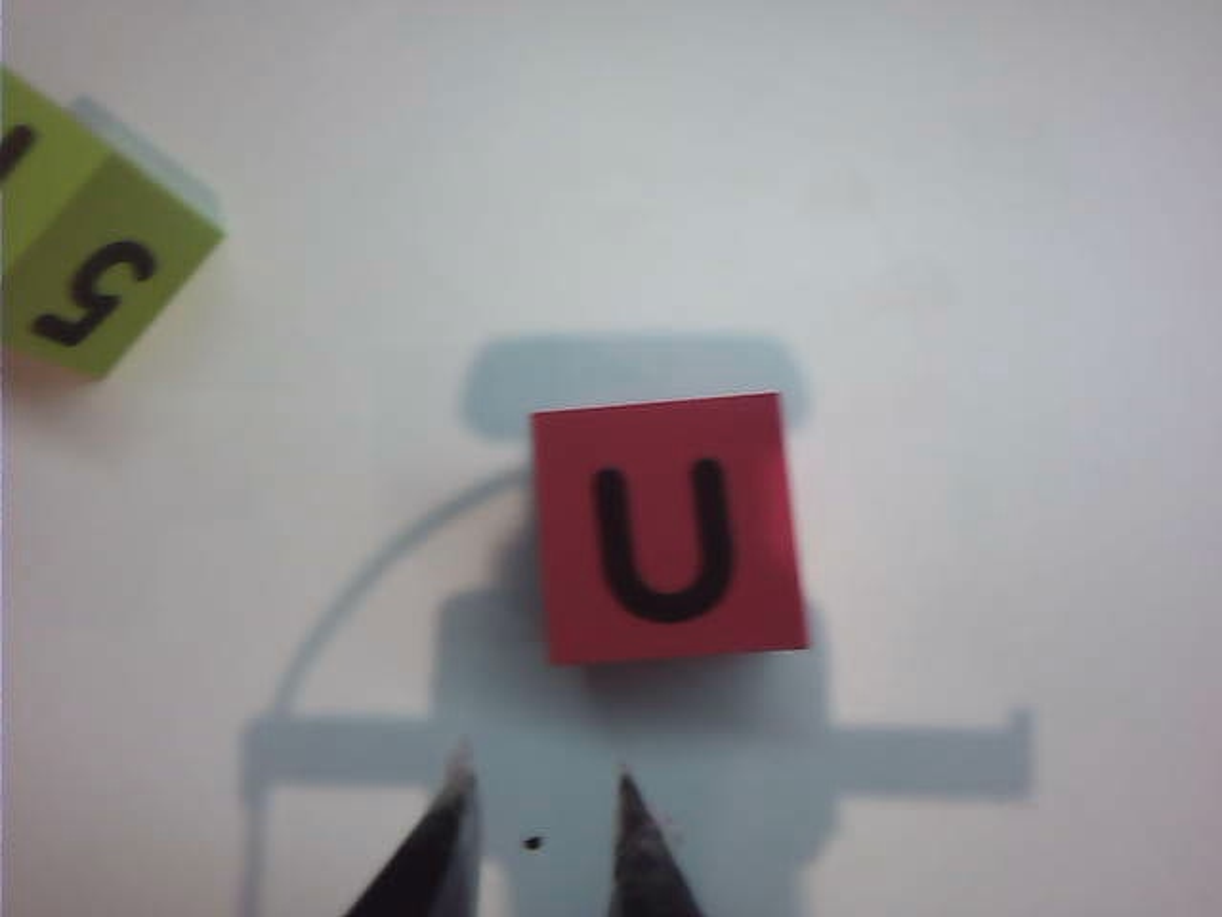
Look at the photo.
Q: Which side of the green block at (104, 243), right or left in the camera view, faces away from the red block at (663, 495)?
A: left
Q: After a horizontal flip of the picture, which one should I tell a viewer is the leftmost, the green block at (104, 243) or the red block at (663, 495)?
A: the red block
